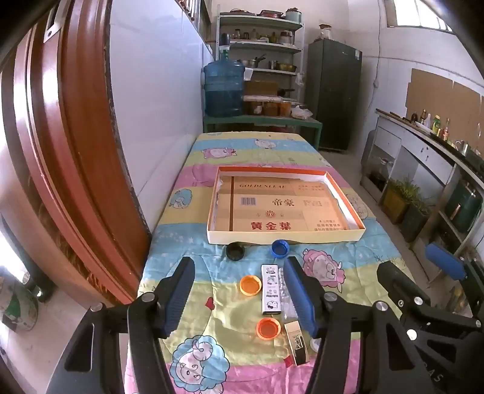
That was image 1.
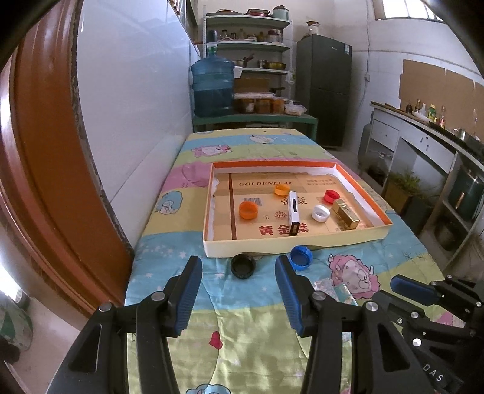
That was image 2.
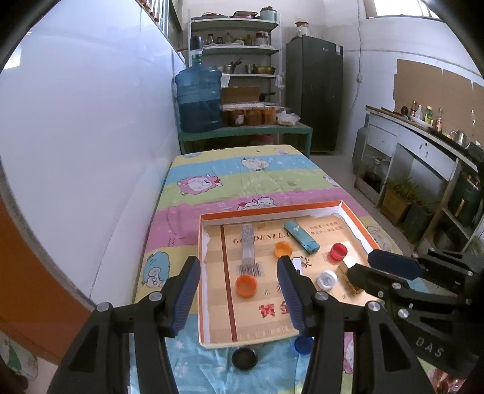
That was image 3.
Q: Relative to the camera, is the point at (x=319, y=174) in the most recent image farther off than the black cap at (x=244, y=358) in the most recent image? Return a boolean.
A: true
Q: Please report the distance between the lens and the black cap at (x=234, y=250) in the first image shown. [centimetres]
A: 29.7 cm
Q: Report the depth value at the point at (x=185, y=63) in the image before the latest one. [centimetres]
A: 70.6 cm
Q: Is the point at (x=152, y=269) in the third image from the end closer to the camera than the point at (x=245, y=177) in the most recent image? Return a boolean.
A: true
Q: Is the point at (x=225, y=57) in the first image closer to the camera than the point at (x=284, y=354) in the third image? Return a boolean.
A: false
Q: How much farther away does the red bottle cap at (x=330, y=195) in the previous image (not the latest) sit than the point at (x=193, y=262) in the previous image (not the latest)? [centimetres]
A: 22.6 cm
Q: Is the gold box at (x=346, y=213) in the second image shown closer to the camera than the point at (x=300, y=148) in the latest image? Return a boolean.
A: true
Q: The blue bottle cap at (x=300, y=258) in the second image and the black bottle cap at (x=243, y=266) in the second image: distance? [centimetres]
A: 7.6 cm
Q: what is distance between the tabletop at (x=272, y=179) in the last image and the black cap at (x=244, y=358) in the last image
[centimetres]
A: 43.9 cm
